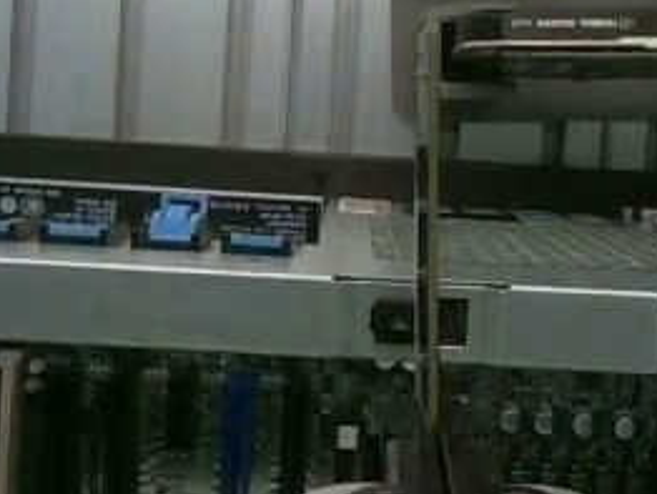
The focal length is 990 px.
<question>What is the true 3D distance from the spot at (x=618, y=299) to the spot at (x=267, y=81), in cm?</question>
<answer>20 cm</answer>
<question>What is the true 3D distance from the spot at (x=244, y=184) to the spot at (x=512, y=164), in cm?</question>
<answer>10 cm</answer>
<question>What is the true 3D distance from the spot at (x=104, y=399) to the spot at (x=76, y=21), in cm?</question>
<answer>14 cm</answer>
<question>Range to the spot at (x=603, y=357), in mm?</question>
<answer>204 mm</answer>
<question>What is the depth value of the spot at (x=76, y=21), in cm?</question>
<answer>36 cm</answer>
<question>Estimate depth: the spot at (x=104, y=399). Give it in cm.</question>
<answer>36 cm</answer>
